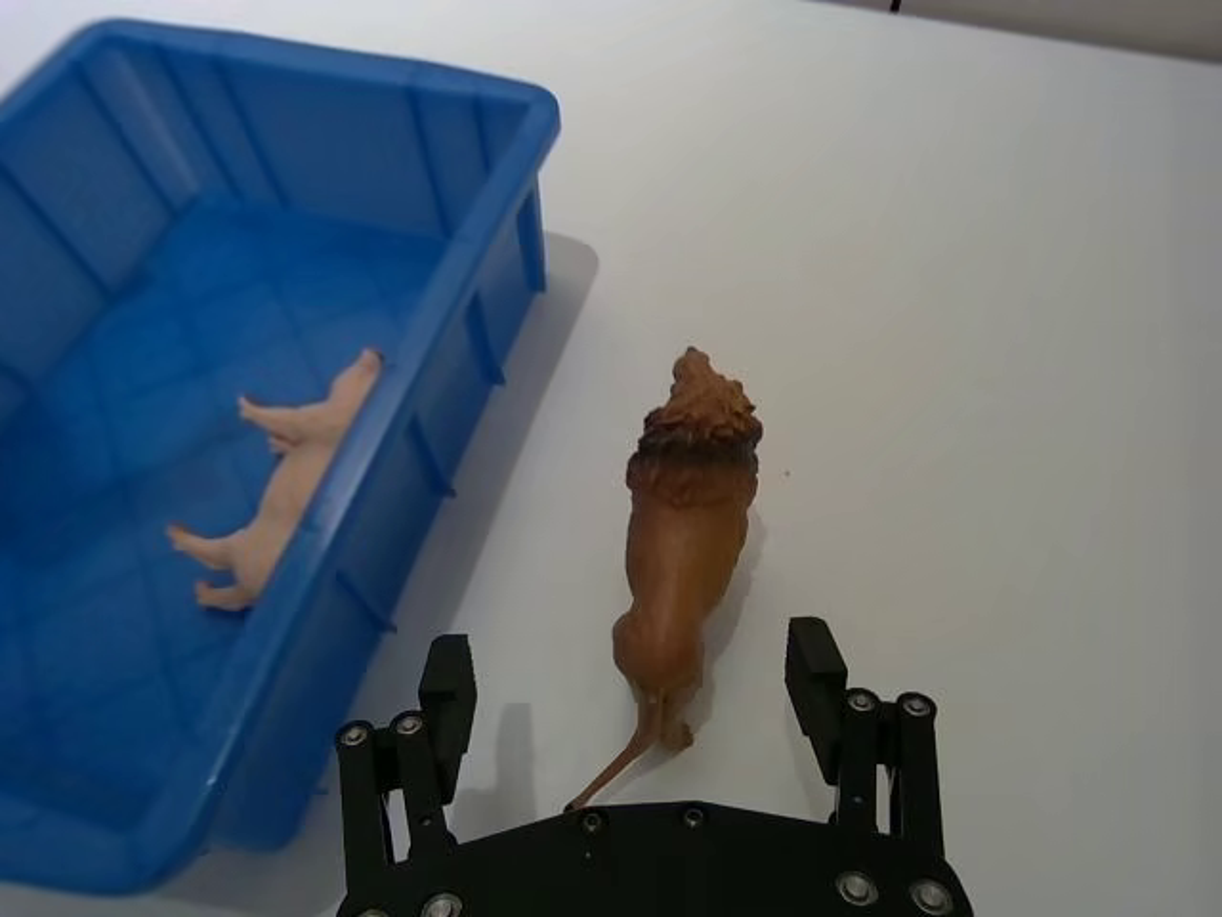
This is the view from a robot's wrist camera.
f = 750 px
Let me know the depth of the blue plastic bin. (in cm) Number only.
31.0
